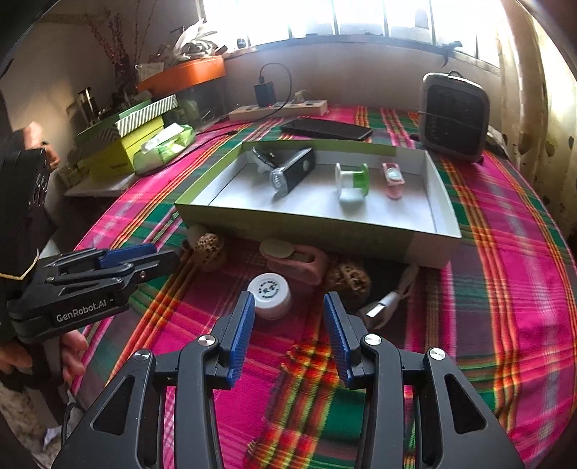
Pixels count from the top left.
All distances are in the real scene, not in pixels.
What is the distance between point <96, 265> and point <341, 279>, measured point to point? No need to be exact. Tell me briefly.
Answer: Around 8 inches, point to point.
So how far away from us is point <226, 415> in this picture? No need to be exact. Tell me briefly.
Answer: Around 4 inches.
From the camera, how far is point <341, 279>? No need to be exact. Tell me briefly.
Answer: I'd say 5 inches.
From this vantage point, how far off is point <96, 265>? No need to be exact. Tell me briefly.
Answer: Estimated at 6 inches.
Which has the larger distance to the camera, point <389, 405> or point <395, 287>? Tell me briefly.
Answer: It's point <395, 287>.
